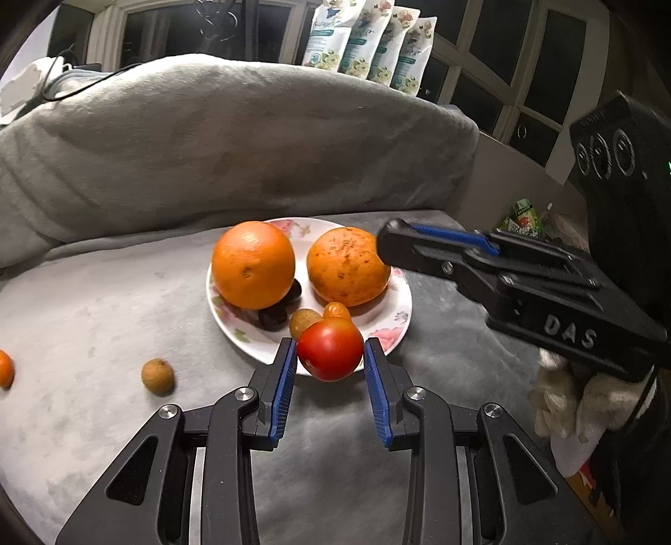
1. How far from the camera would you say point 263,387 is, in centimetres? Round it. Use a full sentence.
Point 263,387 sits 8 cm from the camera.
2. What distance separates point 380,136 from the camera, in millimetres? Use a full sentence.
The z-distance from the camera to point 380,136 is 301 mm.
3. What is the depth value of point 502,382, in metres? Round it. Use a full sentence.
Point 502,382 lies at roughly 0.20 m from the camera.
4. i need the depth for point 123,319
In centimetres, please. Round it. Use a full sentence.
Point 123,319 is at a depth of 17 cm.
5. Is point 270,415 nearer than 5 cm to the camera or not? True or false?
False
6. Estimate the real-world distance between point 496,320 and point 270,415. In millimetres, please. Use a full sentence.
The real-world distance between point 496,320 and point 270,415 is approximately 80 mm.
